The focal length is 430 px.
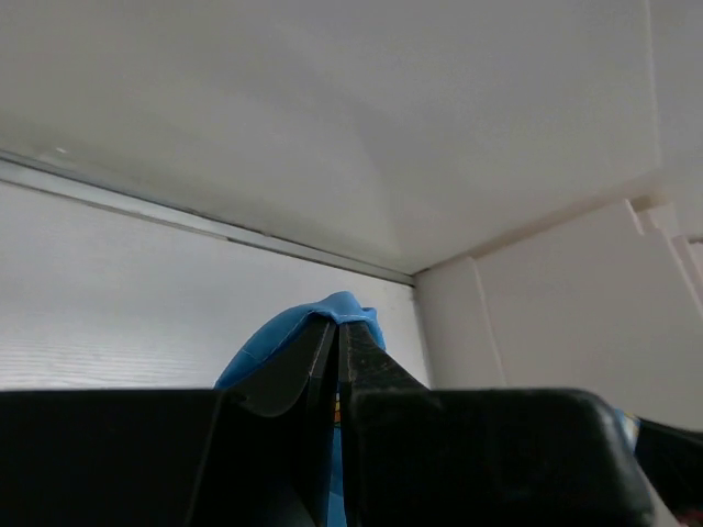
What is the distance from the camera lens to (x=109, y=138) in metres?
0.453

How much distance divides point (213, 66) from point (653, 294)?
82.1 centimetres

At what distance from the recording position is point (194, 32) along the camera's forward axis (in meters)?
0.354

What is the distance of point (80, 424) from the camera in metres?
0.032

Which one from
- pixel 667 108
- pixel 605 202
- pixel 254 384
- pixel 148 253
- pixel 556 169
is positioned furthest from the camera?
pixel 605 202

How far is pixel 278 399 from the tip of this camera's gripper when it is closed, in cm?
7.9

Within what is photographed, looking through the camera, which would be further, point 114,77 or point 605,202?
point 605,202

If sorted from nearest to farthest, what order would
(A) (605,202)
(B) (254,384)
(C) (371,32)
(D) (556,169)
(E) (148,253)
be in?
(B) (254,384) < (C) (371,32) < (E) (148,253) < (D) (556,169) < (A) (605,202)

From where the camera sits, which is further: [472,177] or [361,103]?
[472,177]

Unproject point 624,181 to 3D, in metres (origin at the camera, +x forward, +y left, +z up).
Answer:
(0.761, -0.482, 0.157)

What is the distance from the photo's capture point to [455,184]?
671 millimetres

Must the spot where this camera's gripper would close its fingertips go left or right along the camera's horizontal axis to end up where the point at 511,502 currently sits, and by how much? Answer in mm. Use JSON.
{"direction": "right", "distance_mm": 16}

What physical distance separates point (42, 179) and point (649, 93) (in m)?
0.719

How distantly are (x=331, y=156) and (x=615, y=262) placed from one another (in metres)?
0.623

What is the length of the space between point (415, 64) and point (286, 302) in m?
0.404

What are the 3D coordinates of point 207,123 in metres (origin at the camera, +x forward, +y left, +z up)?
(0.457, 0.158, 0.156)

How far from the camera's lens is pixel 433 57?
42.1 cm

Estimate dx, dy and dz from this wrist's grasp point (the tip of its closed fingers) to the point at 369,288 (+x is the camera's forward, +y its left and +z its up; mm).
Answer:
(745, -37, -22)

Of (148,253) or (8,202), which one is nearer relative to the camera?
(8,202)

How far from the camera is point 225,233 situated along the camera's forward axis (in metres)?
0.636

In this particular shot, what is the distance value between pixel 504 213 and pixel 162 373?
25.16 inches

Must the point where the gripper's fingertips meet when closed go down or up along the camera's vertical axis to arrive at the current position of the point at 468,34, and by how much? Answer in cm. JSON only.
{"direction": "up", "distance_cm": 23.7}

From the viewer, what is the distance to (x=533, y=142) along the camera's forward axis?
59.1cm

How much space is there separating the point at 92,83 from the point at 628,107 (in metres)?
0.615

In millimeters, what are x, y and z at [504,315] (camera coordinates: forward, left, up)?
(952, -333, -102)

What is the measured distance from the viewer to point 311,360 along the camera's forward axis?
9.5 centimetres

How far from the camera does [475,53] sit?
1.386 feet
